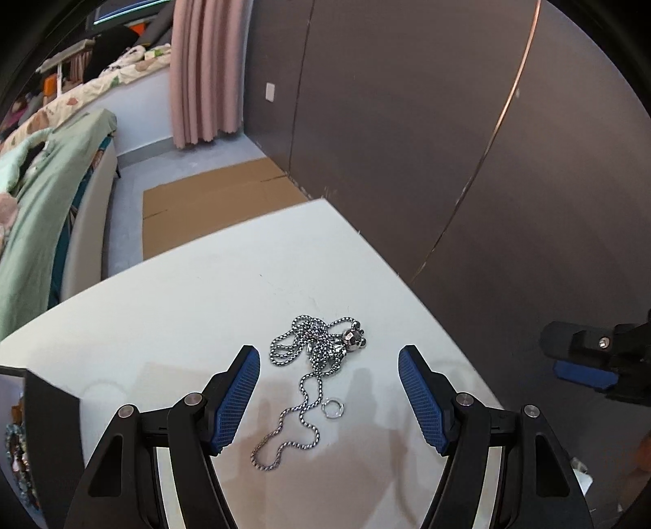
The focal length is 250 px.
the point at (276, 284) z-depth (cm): 18
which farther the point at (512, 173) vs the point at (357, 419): point at (512, 173)
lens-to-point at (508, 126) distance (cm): 29
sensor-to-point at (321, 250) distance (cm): 21
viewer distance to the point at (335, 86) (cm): 59
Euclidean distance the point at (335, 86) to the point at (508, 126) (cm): 53
